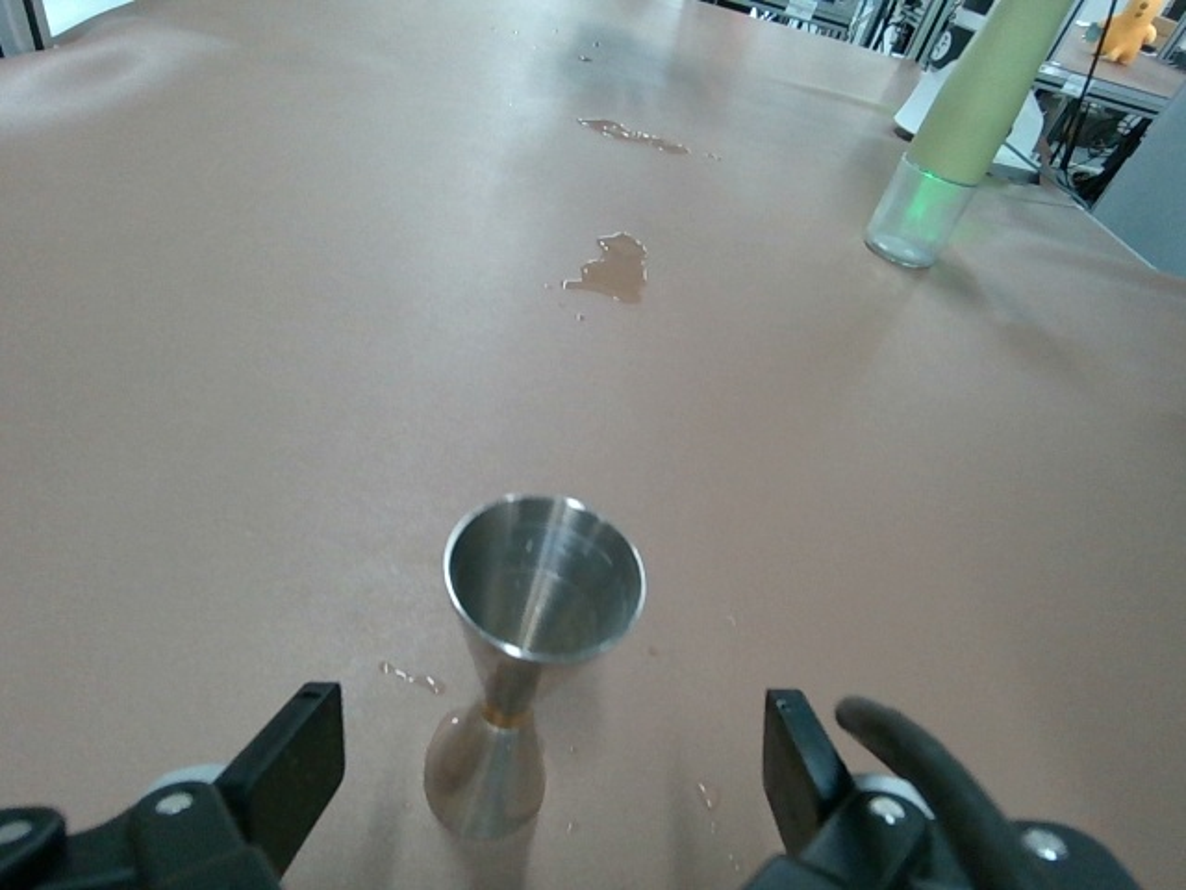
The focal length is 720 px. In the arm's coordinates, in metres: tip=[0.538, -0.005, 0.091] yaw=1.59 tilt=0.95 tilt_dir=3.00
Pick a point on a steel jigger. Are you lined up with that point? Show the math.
Steel jigger: at (530, 659)
Spot straight below the gripper: (504, 872)
Error right in the picture ≈ -0.008 m, ignoring height (the point only appears right of the landing spot because of the viewpoint)
Error up in the picture ≈ 0.005 m
Picture right, in the arm's axes = (cos(yaw), sin(yaw)) = (cos(1.59), sin(1.59)) = (-0.019, 1.000)
Picture up, in the arm's axes = (-sin(yaw), cos(yaw)) = (-1.000, -0.019)
Move = error right × picture right + error up × picture up = -0.008 × (-0.019, 1.000) + 0.005 × (-1.000, -0.019) = (-0.005, -0.008) m
New position = tip + move = (0.538, -0.005) + (-0.005, -0.008) = (0.533, -0.013) m
Distance to move = √((-0.005)² + (-0.008)²) = 0.009 m
Lined up (within 0.02 m)? 0.009 < 0.02, so yes
